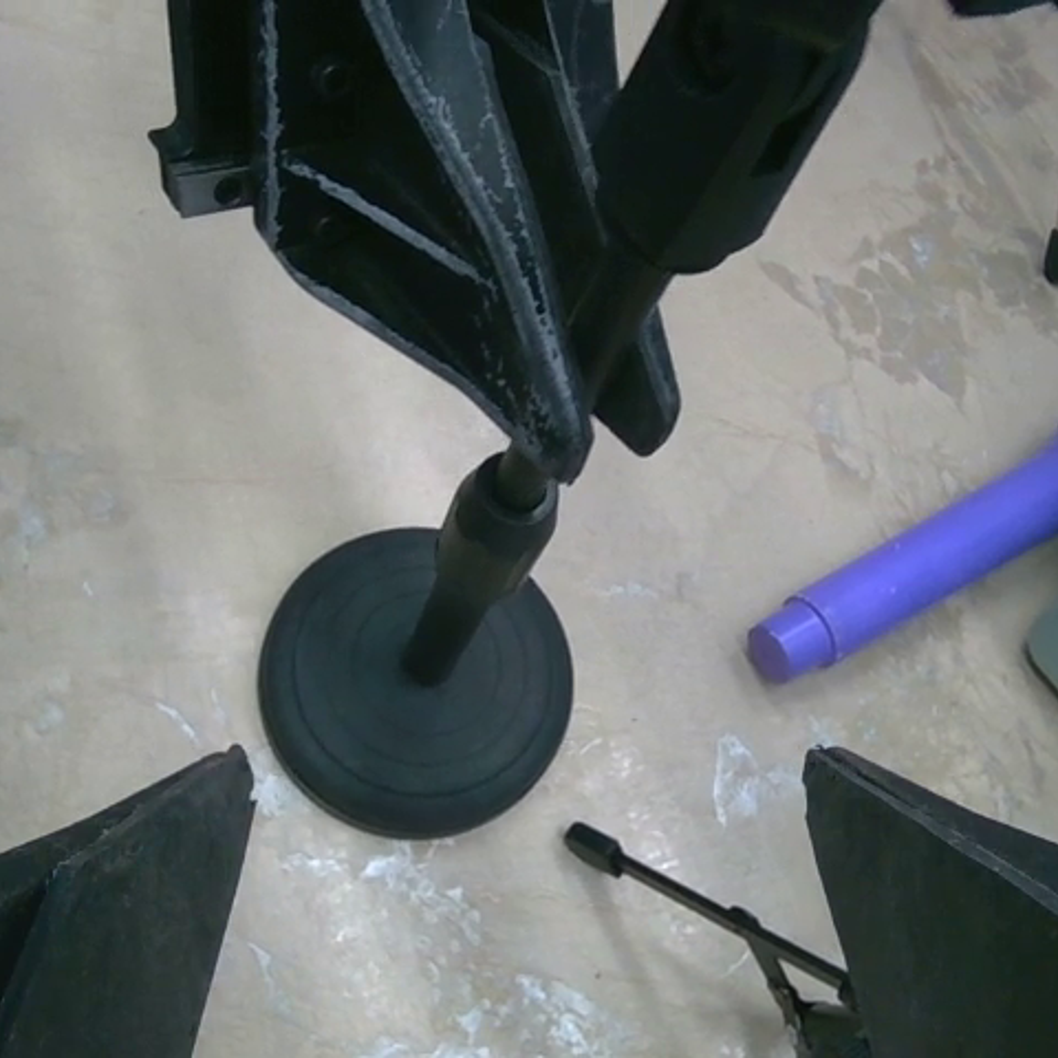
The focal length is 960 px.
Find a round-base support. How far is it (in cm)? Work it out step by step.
Position in the image: (417, 759)
Opposite edges: (276, 615), (550, 761)
Apparent size = √((550 − 276)² + (761 − 615)²) = 310 px
True size ≈ 10.8 cm
Distance from the camera = focal length × true size / apparent size = 960 × 10.8 / 310 = 33.4 cm
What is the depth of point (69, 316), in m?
0.367
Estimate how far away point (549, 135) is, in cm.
15.6
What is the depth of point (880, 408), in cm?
44.6
